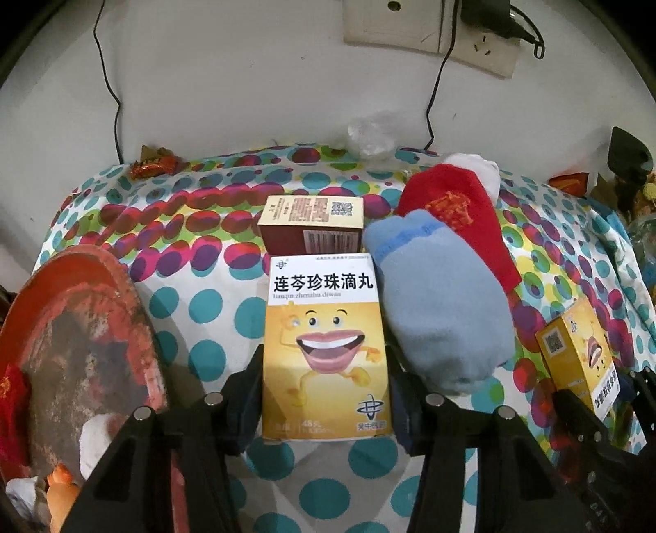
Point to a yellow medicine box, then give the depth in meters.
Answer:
(324, 348), 0.098 meters

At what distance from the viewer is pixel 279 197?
0.150 m

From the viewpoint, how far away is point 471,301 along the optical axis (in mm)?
94

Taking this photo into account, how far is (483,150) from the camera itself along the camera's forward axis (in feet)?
0.701

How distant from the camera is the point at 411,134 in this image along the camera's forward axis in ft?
0.709

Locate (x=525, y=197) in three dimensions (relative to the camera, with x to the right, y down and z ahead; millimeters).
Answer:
(222, -94, 200)

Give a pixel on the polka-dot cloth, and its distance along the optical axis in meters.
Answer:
(197,311), 0.142 meters

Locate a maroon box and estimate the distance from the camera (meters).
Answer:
[313,229], 0.139 meters

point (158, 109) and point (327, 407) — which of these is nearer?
point (327, 407)

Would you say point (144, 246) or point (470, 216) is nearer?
point (470, 216)

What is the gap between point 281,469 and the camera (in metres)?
0.097

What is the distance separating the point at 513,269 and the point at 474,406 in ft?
0.323

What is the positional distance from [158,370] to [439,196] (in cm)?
16.9

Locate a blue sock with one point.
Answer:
[439,304]

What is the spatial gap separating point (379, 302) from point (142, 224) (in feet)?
0.718

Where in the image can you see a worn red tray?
(78,327)

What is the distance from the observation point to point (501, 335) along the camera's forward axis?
0.280 ft

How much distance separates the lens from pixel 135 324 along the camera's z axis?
96 mm

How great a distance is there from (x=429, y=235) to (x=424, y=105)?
17.3cm

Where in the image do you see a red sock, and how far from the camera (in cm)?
[459, 212], 12.3 cm

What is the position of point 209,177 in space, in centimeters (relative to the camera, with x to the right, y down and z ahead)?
(-11.2, -10.4, 21.4)

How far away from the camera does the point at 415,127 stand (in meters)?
0.208

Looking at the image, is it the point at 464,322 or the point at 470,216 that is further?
the point at 470,216
